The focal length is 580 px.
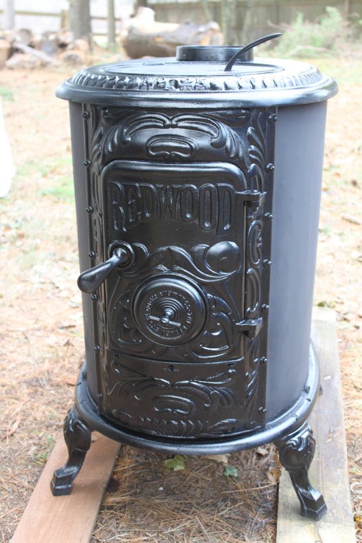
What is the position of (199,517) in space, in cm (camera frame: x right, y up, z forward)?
(6, -78, 184)

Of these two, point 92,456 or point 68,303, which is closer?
point 92,456

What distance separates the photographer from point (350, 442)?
7.13ft

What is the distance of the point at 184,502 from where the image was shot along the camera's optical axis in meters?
1.91

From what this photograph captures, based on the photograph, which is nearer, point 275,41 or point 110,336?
point 110,336

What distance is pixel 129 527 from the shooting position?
181 cm

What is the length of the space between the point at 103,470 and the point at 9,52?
27.9 feet

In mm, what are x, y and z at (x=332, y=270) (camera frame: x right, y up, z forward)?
(903, 4, 3477)

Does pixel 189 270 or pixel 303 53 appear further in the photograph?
pixel 303 53

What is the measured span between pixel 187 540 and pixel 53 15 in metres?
13.4

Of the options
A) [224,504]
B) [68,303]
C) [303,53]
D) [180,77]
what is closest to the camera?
[180,77]

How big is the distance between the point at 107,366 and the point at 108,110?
2.43 feet

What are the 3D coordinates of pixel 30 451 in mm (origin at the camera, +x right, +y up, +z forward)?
(-555, -664, 2154)

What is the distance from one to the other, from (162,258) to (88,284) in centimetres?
21

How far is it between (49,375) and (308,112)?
5.46 ft

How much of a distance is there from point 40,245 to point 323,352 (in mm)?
2102

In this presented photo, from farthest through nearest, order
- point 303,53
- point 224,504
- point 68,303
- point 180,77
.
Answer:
point 303,53
point 68,303
point 224,504
point 180,77

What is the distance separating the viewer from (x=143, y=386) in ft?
5.53

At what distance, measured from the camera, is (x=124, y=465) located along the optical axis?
2.08 m

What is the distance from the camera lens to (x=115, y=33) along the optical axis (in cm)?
1204

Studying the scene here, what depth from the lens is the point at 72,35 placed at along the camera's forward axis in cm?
952

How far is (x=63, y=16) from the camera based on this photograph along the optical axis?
1177 cm

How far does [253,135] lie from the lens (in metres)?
1.46
